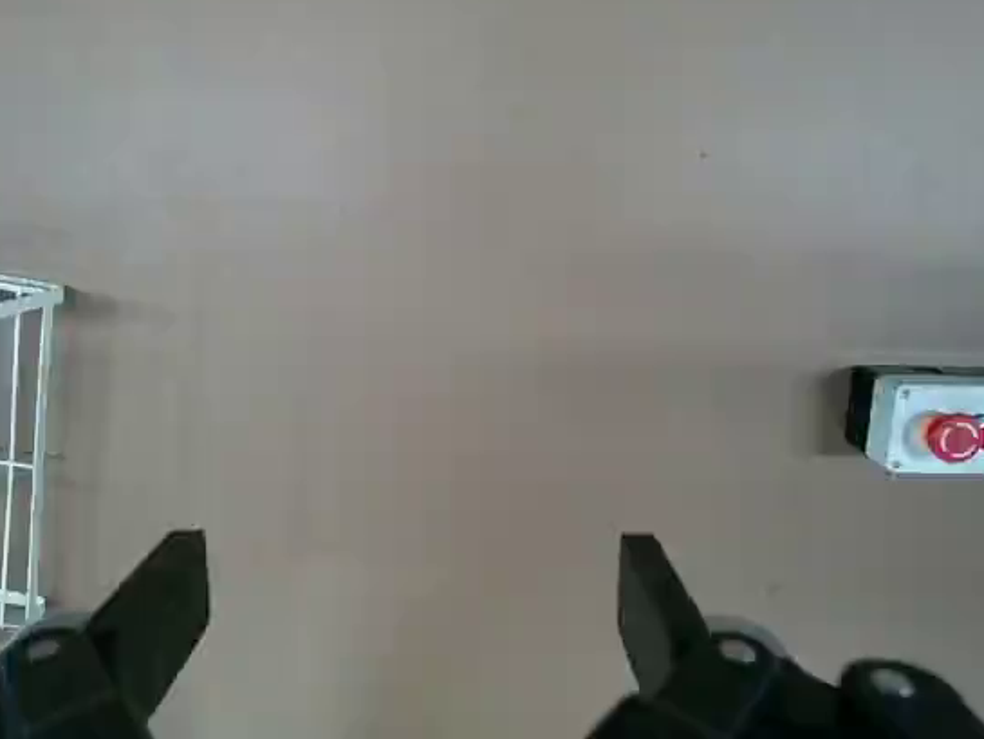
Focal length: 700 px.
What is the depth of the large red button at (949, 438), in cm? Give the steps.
Actual span ≈ 3.9 cm
Endpoints: (927, 438), (981, 438)
Span in the image = 981 - 927 = 54 px
Distance = focal length * actual span / span in the image = 700 * 3.9 / 54 = 50.6 cm
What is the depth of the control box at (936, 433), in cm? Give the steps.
Actual span ≈ 8.2 cm
Endpoints: (936, 474), (938, 370)
Span in the image = sqrt((938 - 936)^2 + (474 - 370)^2) = 104 px
Distance = focal length * actual span / span in the image = 700 * 8.2 / 104 = 55.2 cm
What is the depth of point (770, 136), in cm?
57.0
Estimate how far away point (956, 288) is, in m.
0.588
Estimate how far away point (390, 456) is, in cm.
62.2
